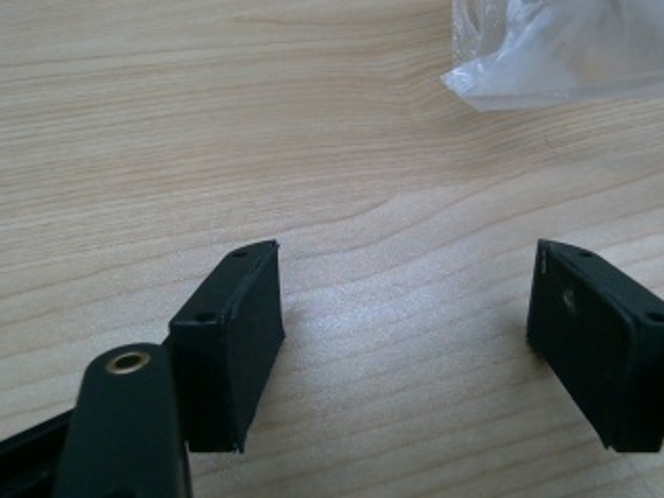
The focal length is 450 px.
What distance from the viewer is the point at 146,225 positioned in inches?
5.00

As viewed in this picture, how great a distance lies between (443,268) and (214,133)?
82 millimetres

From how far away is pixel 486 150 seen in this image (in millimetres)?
134

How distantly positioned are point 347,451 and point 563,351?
4.8cm

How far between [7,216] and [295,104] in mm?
89

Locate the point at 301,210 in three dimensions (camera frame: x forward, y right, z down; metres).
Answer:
(0.126, -0.008, -0.011)

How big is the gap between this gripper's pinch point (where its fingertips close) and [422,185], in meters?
0.032

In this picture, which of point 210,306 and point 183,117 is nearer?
point 210,306

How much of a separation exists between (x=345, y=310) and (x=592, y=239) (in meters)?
0.069

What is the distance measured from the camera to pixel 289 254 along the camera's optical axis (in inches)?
4.71

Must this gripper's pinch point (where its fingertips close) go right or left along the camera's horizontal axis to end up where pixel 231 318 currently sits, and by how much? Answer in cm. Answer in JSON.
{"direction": "left", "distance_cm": 3.2}

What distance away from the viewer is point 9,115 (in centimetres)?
15.2

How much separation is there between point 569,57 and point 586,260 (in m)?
0.098

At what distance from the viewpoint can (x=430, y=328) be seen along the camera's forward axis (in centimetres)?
10.7

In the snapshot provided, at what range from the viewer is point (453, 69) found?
15.1 centimetres

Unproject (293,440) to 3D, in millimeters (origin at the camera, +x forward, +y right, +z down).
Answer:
(96, -8, 41)

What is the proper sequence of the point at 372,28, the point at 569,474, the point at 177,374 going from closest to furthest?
the point at 177,374, the point at 569,474, the point at 372,28

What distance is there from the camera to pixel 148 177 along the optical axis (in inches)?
5.34

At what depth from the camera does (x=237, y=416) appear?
0.231 feet

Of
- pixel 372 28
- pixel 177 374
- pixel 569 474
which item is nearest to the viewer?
pixel 177 374

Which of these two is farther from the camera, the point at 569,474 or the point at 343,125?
the point at 343,125

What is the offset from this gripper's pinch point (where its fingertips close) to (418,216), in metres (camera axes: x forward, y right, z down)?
(0.010, 0.007, -0.016)

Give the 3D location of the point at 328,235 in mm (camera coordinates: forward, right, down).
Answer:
(122, -1, -4)

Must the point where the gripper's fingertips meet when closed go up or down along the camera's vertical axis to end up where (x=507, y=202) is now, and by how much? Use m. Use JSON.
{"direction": "up", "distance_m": 0.021}

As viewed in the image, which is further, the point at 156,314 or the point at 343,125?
the point at 343,125

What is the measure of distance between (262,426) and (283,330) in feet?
0.070

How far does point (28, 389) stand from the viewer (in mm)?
105
